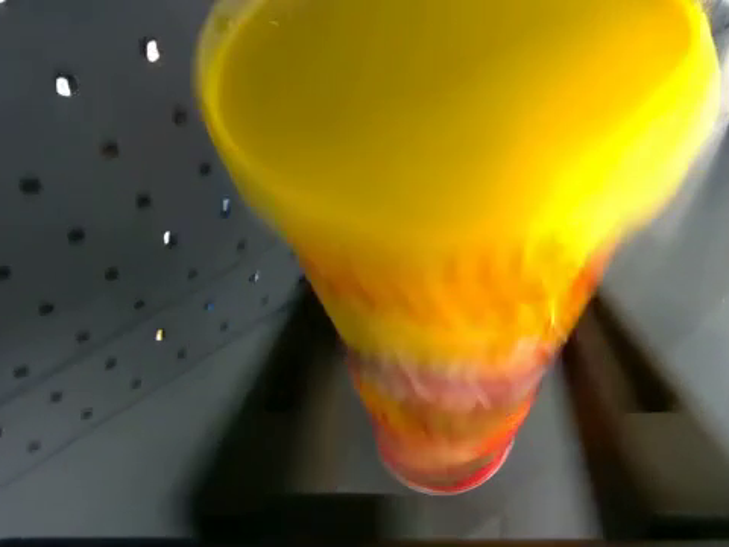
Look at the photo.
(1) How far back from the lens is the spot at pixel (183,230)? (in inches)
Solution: 8.7 in
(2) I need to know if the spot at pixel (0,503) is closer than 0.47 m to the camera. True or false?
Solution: true
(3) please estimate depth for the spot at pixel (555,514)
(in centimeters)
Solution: 20.9 cm
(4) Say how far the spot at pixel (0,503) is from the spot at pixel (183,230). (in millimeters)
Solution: 155 mm
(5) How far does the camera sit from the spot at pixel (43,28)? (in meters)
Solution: 0.150 m
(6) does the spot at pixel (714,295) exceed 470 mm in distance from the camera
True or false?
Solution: false
